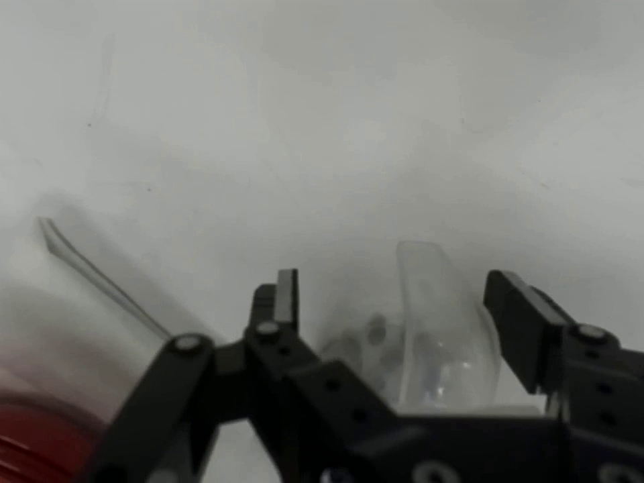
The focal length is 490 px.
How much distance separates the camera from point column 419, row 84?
Around 0.197 m.

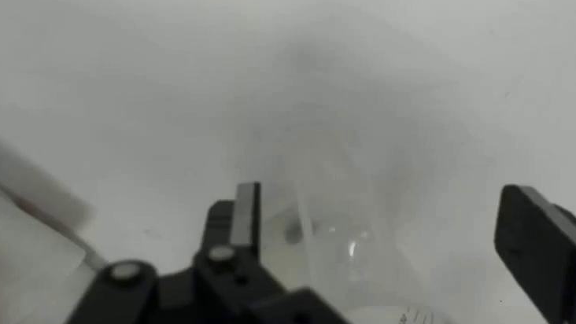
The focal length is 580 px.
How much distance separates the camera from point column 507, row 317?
Around 0.324 m.

